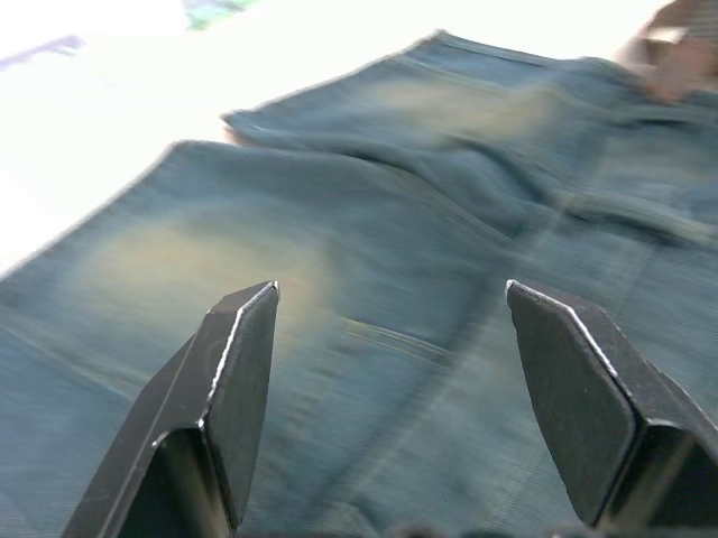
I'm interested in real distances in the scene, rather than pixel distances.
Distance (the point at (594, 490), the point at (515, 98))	355 millimeters
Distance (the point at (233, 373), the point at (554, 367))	54 millimeters
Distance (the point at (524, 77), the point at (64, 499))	425 millimeters
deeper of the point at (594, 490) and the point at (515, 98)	The point at (515, 98)
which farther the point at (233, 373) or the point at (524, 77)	The point at (524, 77)
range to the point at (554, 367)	77 millimeters
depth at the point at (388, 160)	298 millimeters
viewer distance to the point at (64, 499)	179 millimeters
